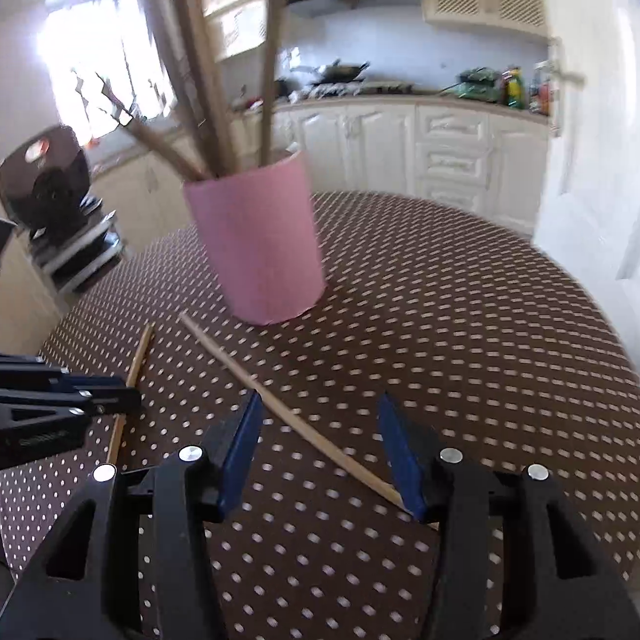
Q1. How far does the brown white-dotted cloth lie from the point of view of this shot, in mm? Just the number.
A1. 212

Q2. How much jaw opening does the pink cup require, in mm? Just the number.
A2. 73

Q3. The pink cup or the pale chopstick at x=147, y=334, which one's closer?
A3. pink cup

